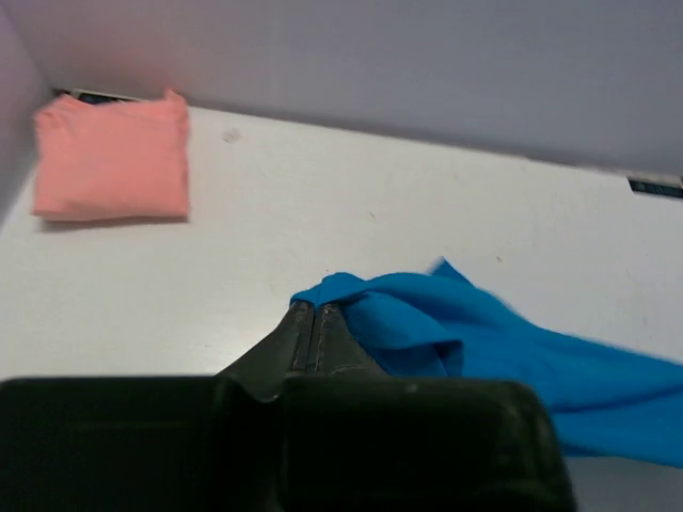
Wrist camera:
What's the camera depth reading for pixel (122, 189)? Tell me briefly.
About 56.3 cm from the camera.

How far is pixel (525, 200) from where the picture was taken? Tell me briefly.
Somewhere near 70.6 cm.

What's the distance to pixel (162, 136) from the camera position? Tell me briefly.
The camera is 61.2 cm from pixel (162, 136).

